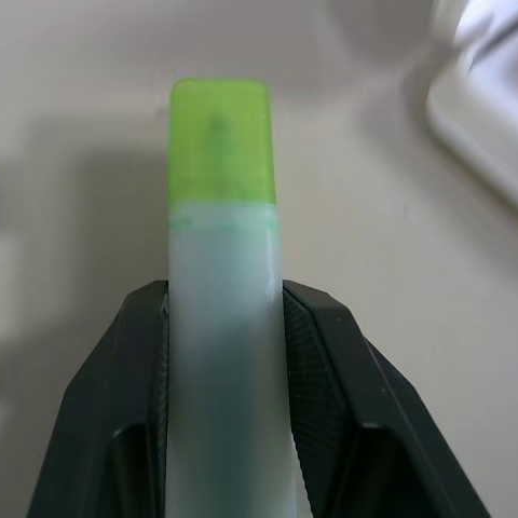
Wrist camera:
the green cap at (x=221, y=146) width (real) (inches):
1
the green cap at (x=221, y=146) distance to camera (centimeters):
10
